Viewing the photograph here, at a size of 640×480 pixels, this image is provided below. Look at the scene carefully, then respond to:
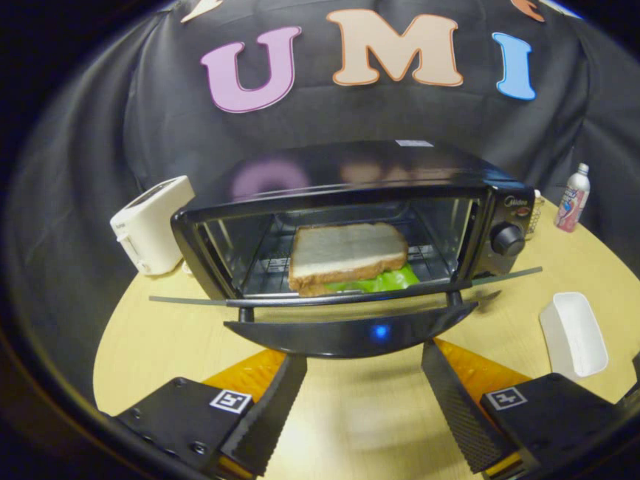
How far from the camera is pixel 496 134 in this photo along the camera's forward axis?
547mm

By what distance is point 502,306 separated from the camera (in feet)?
0.810

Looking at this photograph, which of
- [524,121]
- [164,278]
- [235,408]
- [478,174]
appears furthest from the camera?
[524,121]

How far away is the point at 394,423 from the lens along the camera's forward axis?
0.160 metres

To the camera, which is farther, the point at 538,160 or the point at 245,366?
the point at 538,160

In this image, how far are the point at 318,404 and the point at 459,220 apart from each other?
25.9 cm

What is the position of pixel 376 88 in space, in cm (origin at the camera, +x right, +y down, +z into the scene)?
(12.2, -45.5, 50.3)

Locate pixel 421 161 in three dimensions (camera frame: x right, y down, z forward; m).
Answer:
(0.100, -0.094, 0.220)

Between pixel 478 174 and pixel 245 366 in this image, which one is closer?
pixel 245 366

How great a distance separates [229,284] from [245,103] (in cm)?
57.6

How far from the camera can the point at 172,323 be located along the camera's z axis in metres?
0.306

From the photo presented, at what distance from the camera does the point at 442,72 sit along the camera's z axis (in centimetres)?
44.5

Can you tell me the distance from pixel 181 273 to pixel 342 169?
376mm

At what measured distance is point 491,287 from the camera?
0.278 metres

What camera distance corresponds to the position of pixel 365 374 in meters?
0.216

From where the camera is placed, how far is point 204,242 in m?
0.194

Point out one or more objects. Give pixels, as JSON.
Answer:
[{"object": "toaster oven", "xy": [364, 214]}]

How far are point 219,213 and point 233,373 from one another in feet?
0.433
